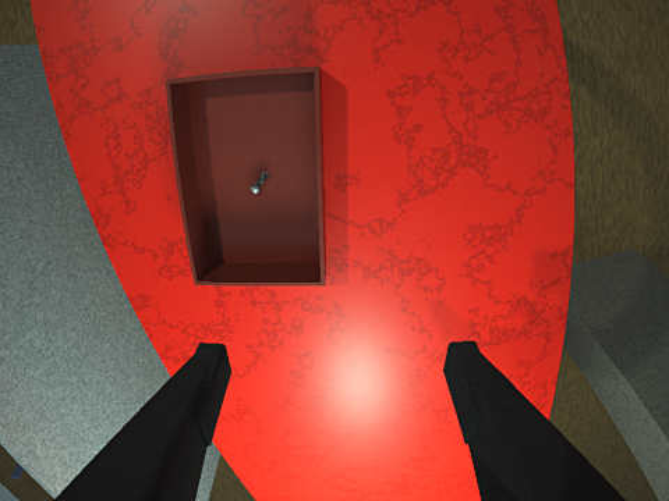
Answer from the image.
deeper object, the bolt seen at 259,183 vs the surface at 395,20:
The bolt seen at 259,183
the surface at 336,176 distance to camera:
37.7 cm
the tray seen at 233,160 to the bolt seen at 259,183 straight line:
3.5 cm
